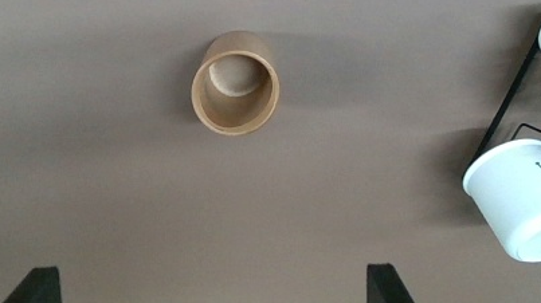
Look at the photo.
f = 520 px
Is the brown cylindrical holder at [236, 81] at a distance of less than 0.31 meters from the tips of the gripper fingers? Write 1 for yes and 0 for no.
0
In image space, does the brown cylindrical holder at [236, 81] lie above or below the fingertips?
above
